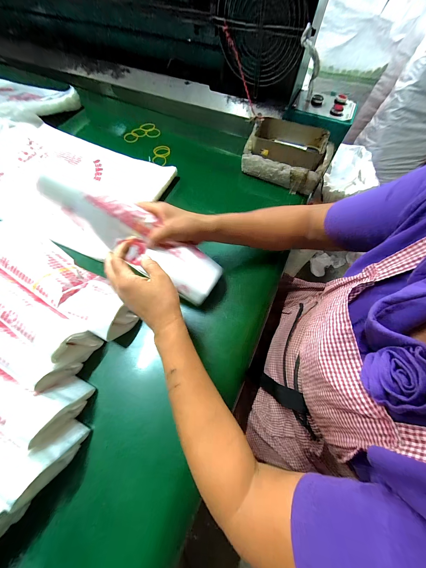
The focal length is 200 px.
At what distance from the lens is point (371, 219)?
26.9 centimetres

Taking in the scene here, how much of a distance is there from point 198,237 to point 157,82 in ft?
1.907

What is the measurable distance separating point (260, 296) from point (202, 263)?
0.134 meters

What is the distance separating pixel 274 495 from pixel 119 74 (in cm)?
98.6

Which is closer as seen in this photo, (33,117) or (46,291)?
(46,291)

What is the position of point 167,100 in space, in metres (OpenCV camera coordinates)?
(-0.136, -0.549, 0.608)

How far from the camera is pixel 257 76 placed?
0.482m

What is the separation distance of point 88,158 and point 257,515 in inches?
29.11

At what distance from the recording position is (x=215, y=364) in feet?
1.105

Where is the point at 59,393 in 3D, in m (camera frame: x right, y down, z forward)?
(-0.209, 0.149, 0.276)

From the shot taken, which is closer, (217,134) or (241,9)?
(241,9)

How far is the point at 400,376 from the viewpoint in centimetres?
16.3

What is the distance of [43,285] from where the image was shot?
1.068 feet

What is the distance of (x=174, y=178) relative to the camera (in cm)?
51.5

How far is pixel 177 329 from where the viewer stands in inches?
9.70

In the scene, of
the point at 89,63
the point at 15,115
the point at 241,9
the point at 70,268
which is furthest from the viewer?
the point at 89,63

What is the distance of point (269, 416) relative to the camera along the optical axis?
41.0cm

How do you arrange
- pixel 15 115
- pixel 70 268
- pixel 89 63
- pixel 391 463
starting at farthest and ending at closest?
1. pixel 89 63
2. pixel 15 115
3. pixel 70 268
4. pixel 391 463

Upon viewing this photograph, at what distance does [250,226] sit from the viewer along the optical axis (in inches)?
13.60

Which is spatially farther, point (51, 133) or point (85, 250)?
point (51, 133)

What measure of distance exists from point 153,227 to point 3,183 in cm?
46.6

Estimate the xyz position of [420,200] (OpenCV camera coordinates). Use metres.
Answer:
(0.208, -0.084, 0.204)

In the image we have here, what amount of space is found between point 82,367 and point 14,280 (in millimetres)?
180
